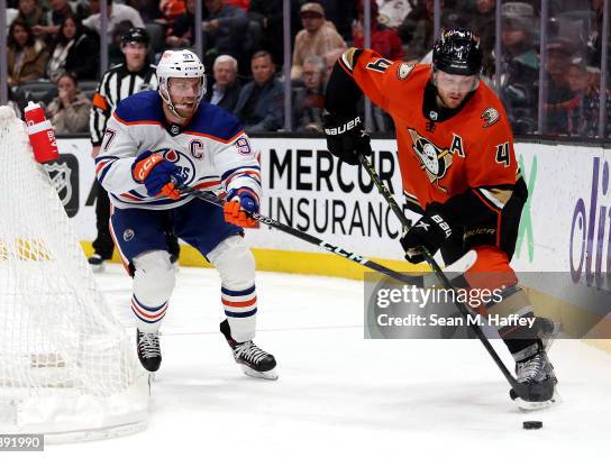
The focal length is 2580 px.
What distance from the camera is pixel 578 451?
6645 mm

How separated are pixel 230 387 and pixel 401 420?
1.10 m

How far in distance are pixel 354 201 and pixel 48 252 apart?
6.18m

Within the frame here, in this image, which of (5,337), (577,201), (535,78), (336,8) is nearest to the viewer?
(5,337)

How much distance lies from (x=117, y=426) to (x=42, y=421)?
253 mm

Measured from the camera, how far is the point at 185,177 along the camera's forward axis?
8.37m

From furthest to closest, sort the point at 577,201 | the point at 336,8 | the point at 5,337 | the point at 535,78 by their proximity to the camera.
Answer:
the point at 336,8, the point at 535,78, the point at 577,201, the point at 5,337

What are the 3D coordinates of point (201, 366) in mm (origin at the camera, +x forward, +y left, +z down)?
(9109, 367, 485)

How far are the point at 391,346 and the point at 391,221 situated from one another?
10.9 feet

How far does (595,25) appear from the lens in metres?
10.6

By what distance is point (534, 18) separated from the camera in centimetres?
1179

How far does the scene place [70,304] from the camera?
7390 millimetres

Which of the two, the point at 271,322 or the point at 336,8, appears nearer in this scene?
the point at 271,322

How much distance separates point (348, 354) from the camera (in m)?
9.57

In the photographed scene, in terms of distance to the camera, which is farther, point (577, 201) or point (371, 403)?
point (577, 201)

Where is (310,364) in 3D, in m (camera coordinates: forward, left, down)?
(9.14, -0.02, 0.48)

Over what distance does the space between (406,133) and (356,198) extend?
206 inches

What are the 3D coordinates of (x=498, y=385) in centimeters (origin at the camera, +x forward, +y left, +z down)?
(838, -63, 51)

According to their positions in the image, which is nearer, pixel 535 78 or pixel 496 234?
pixel 496 234

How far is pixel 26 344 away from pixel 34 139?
599mm

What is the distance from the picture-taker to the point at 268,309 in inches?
459

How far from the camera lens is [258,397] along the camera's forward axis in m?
8.01

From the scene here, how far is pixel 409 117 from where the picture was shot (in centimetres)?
809
